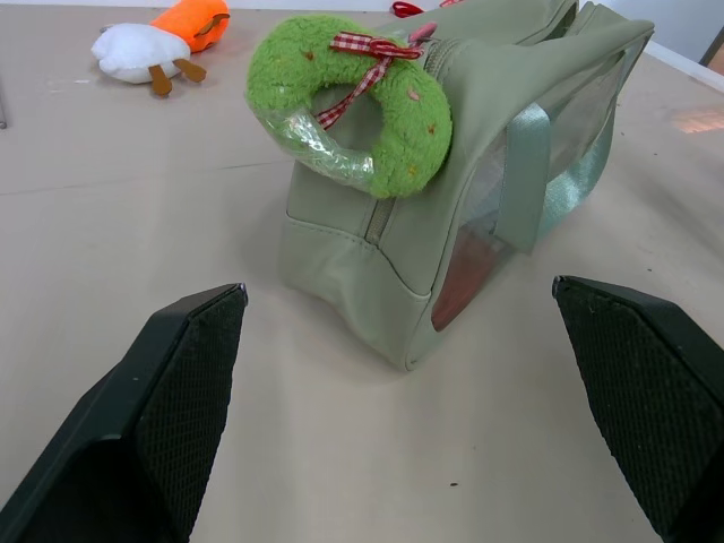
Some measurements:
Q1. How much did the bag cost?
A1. I can't tell what the bag cost, because no price is visible in the photo.

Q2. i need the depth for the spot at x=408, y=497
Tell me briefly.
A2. Depth: 0.198 metres.

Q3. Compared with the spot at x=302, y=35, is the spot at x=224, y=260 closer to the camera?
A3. No

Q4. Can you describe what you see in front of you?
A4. A pale green bag with clear panels sits tilted on a light-coloured surface, with a fuzzy green wreath against it. Behind them on the left is a white and orange plush item with brown parts, and my two dark gripper fingers show at the lower left and right.

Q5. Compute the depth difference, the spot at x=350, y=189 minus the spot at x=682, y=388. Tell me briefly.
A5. It's 0.138 metres deeper.

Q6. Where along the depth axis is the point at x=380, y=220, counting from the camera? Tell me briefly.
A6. Its depth is about 0.202 metres.

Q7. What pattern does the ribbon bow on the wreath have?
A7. The bow has a red and white checked pattern.

